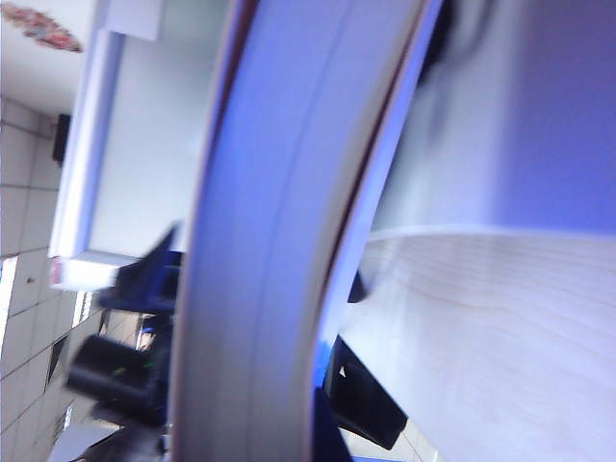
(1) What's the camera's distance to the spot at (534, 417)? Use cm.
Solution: 22.5 cm
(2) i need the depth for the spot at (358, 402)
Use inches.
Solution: 49.3 in
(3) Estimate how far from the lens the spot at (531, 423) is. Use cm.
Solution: 22.7 cm
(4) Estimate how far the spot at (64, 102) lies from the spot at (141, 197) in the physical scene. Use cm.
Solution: 259.6 cm
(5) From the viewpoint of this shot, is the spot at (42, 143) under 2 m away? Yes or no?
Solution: no
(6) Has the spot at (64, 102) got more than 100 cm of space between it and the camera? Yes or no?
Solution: yes
